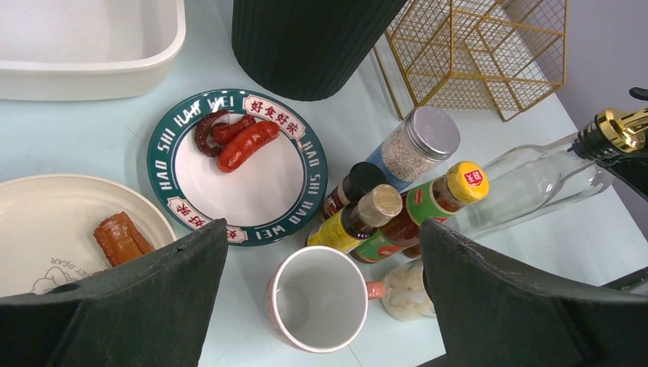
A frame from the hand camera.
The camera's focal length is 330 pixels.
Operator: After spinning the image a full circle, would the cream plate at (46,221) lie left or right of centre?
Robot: left
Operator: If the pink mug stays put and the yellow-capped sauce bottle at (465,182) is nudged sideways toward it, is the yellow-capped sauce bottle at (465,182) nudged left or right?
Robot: left
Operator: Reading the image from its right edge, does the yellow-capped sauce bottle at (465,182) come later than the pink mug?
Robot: no
